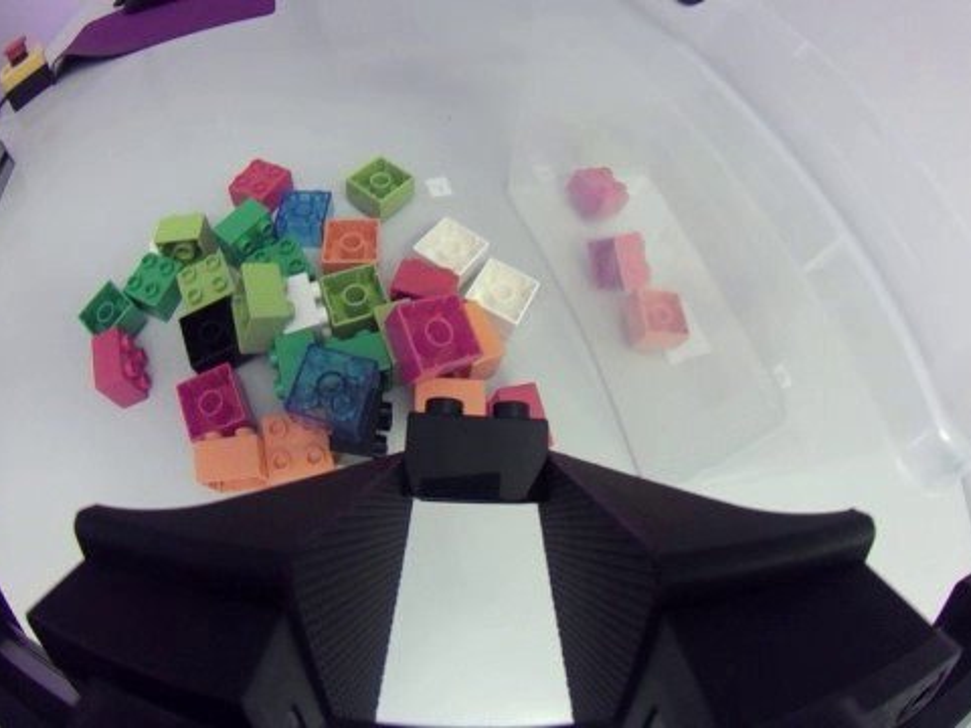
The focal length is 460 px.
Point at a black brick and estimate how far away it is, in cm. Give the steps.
Pixel: (482, 429)
Opposite edges: (406, 447), (547, 455)
Apparent size = √((547 - 406)² + (455 - 447)²) = 141 px
Physical size ≈ 3.0 cm
Depth = focal length · physical size / apparent size = 460 · 3.0 / 141 = 9.8 cm
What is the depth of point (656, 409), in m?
0.206
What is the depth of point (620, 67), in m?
0.148
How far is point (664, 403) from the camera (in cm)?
19.7
